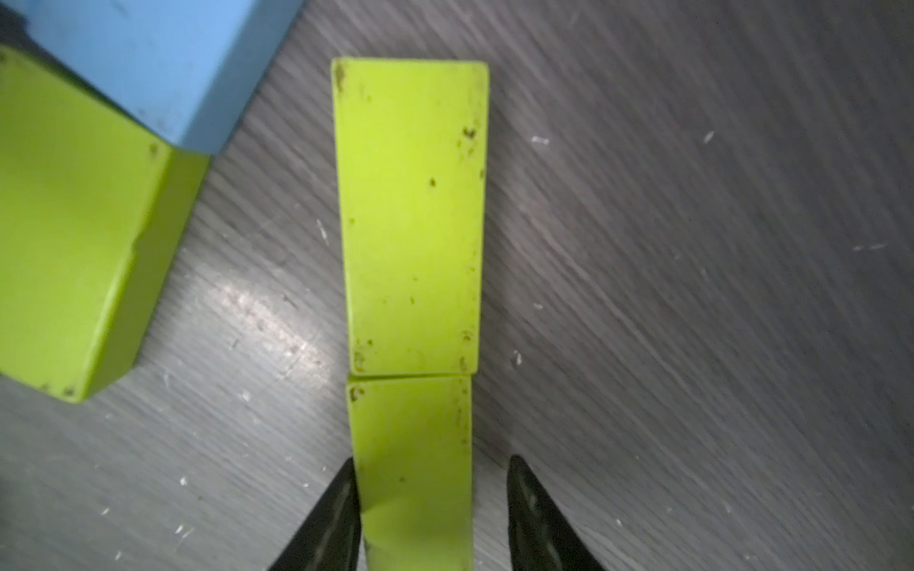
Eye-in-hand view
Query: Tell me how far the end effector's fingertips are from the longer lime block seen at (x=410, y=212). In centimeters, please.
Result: 7.2 cm
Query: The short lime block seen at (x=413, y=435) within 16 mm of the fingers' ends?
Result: No
